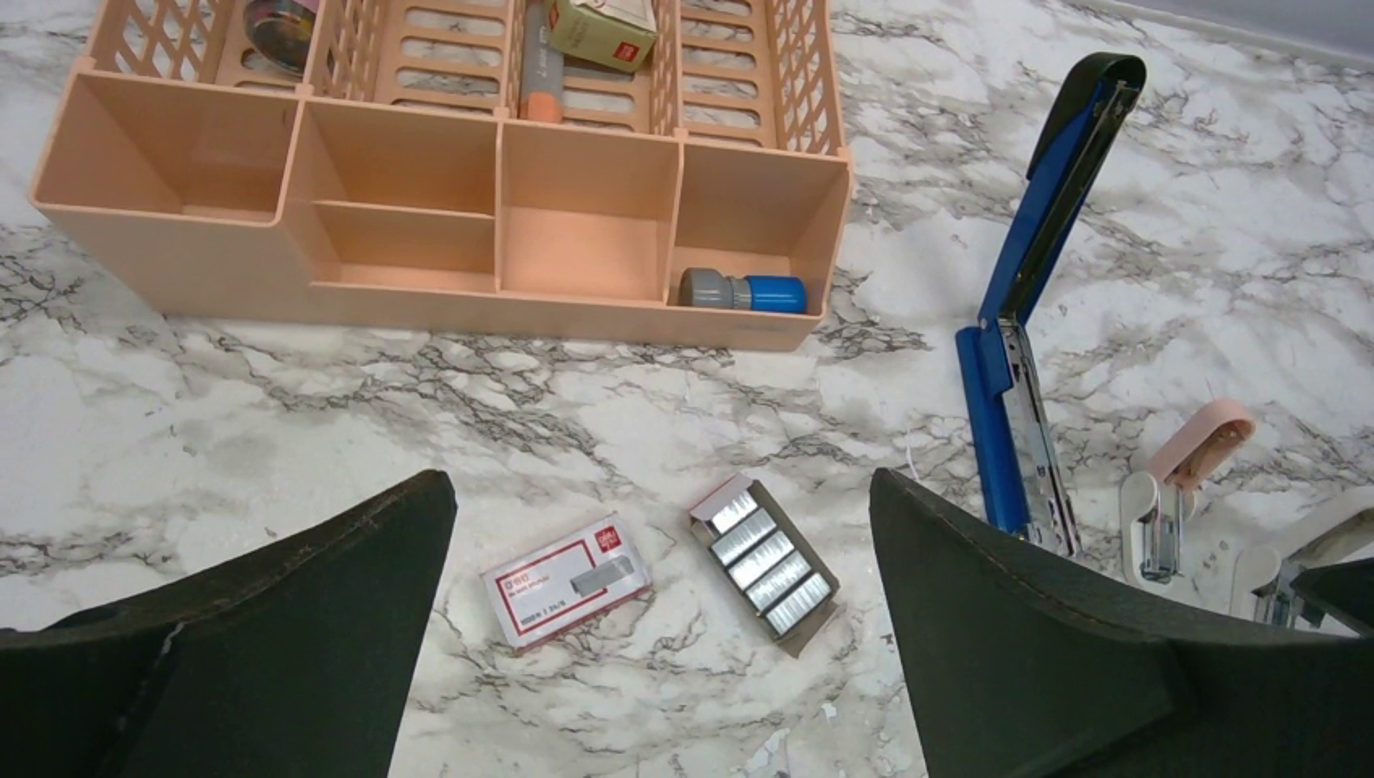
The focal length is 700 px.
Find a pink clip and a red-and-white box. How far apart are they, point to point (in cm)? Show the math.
Pink clip: at (1219, 428), depth ≈ 35.7 cm
Red-and-white box: at (584, 574), depth ≈ 31.6 cm
Gap across the image ≈ 32.6 cm
Depth gap = 35.7 - 31.6 = 4.1 cm
Straight-line distance = sqrt(gap across the image^2 + depth gap^2) = sqrt(32.6^2 + 4.1^2) = 32.9 cm
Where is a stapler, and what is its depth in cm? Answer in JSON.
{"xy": [1099, 93], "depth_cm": 32.1}
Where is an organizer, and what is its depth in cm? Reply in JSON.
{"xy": [240, 235], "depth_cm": 27.5}
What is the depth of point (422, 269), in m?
0.355
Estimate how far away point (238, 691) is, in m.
0.077
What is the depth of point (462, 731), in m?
0.299
